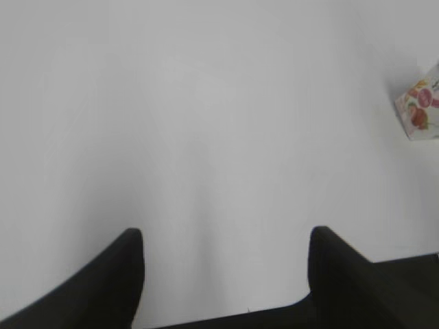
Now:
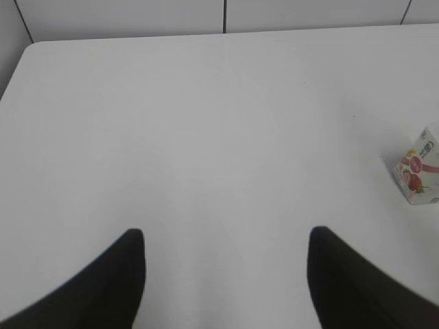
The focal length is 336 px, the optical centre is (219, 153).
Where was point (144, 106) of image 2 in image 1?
[110, 18]
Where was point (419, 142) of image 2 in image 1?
[433, 72]
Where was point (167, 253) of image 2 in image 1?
[147, 198]
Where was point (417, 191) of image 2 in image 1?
[420, 127]
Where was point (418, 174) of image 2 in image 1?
[425, 109]
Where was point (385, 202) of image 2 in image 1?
[383, 137]
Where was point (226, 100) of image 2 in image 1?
[210, 11]
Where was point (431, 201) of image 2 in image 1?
[434, 137]
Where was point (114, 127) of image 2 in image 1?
[76, 46]
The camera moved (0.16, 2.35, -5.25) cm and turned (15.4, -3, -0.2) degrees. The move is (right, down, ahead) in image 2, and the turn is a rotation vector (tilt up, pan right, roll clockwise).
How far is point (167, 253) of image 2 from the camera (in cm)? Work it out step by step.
Same point in image 1: (147, 198)
Lens distortion: small
With the camera's turn undone = (147, 198) rotated by (-15.4, 3, 0.2) degrees = (160, 295)
Shift in y = 295 - 253 = 42 px
Pixels from centre = 295 - 153 = 142 px
Depth = (focal length * move down - pixels from centre * move ahead) / shift = (336 * 2.35 - 142 * (-5.25)) / 42 = (789.6 - (-745.5)) / 42 = 1535.1 / 42 = 36.5 cm
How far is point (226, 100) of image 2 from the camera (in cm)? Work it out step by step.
Same point in image 1: (210, 11)
Lens distortion: small
With the camera's turn undone = (210, 11) rotated by (-15.4, 3, 0.2) degrees = (228, 109)
Shift in y = 109 - 100 = 9 px, too small to triangulate
Depth ~ 55.9 cm
